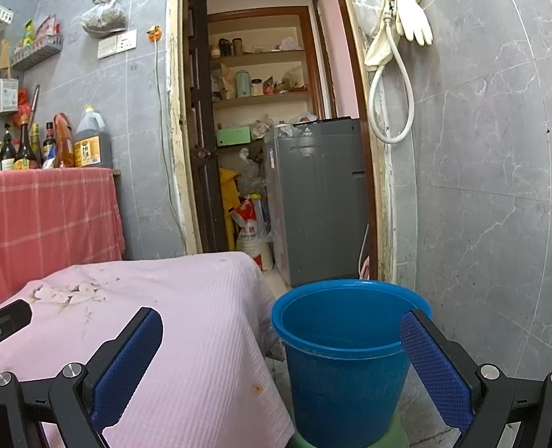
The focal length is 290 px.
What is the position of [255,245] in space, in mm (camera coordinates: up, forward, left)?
(-145, 1896, 134)

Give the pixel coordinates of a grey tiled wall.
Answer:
(536, 196)

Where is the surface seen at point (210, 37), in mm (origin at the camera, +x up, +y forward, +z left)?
(1609, 2036, 562)

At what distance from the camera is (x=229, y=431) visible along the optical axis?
0.20m

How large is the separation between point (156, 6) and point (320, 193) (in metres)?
1.12

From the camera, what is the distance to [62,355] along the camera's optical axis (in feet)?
0.68

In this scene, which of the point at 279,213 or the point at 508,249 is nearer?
the point at 508,249

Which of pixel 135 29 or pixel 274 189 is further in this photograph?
pixel 274 189

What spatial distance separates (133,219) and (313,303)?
0.72 m

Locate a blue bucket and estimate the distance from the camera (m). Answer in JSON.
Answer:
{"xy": [345, 377], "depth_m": 0.341}

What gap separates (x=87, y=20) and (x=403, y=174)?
135.2 cm

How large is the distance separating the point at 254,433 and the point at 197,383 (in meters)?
0.10

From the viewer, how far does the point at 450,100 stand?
655 millimetres

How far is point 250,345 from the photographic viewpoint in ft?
1.01

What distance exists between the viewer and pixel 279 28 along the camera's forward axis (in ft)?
6.80

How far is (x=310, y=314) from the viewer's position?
546 millimetres

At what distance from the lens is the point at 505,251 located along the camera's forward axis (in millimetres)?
526

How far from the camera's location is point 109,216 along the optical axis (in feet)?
2.63

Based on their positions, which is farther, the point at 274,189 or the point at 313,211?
the point at 274,189
